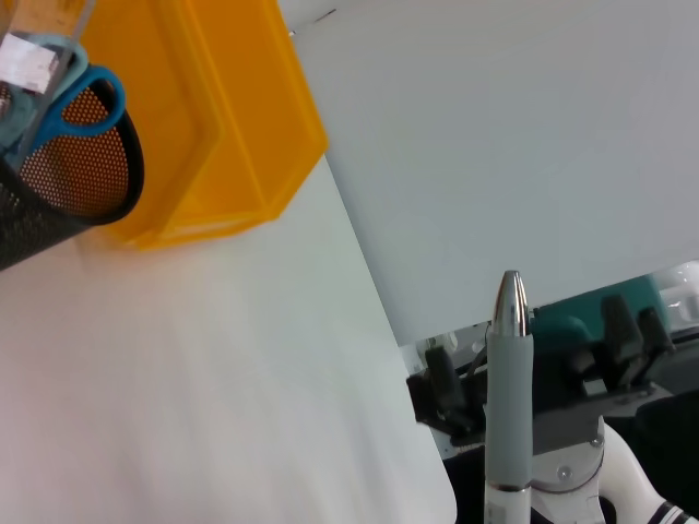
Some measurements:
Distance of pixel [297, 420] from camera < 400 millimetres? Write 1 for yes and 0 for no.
0
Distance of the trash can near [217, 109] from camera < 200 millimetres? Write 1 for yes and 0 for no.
0
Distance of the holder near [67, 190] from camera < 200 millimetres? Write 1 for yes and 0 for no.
0
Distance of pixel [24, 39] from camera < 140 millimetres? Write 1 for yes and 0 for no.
0
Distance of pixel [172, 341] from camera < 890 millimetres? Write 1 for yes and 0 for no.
1
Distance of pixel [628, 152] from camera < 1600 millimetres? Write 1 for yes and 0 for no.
1
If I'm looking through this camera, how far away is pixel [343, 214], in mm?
777 millimetres
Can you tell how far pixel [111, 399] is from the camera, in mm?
380 millimetres
